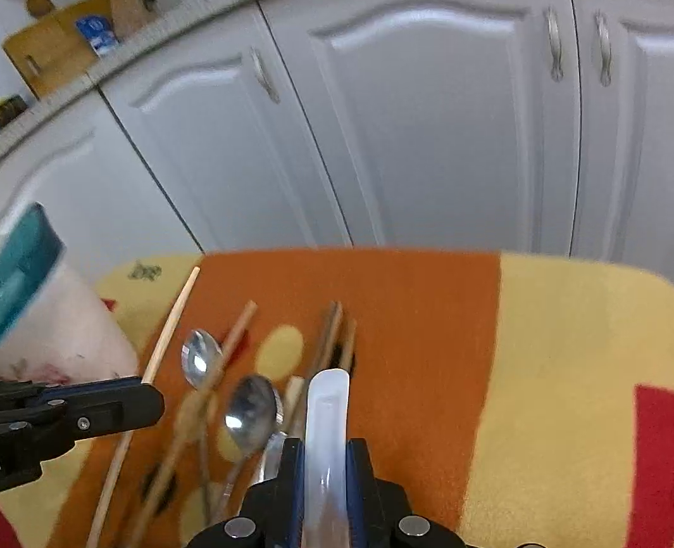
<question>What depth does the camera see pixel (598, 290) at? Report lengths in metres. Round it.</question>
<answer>0.21 m.</answer>
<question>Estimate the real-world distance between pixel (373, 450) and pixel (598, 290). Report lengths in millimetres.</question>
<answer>171 mm.</answer>
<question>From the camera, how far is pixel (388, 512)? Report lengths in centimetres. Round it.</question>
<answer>8 cm.</answer>
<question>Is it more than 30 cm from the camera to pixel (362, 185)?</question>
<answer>Yes.</answer>
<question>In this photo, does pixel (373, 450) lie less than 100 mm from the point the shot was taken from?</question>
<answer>No.</answer>
